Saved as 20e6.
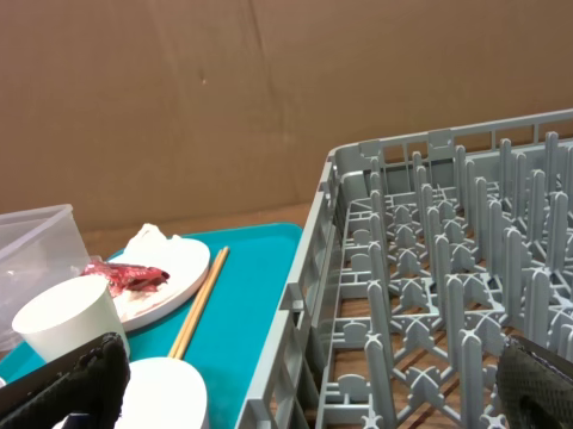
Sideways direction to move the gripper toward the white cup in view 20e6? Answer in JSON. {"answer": "left"}
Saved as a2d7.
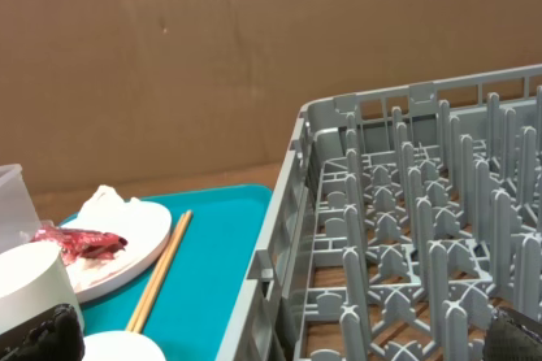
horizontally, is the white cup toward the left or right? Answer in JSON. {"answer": "left"}
